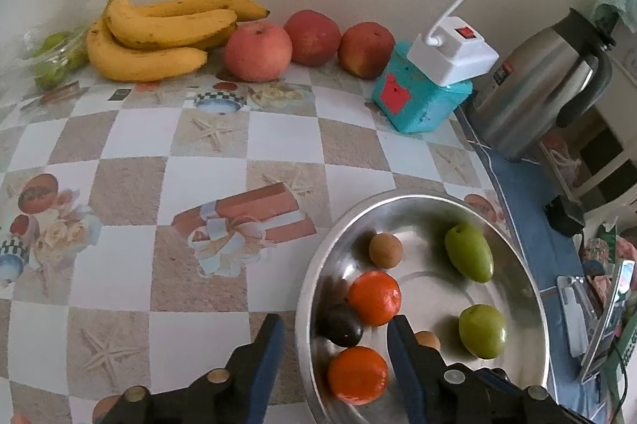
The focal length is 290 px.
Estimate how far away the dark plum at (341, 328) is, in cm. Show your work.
Actual span ≈ 2.7 cm
Edges: (326, 312), (357, 344)
Apparent span = √((357 − 326)² + (344 − 312)²) = 45 px
Depth = focal length × actual span / apparent span = 290 × 2.7 / 45 = 17.4 cm
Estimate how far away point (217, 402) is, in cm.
6.9
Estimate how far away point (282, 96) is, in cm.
27.2
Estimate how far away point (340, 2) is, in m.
0.303
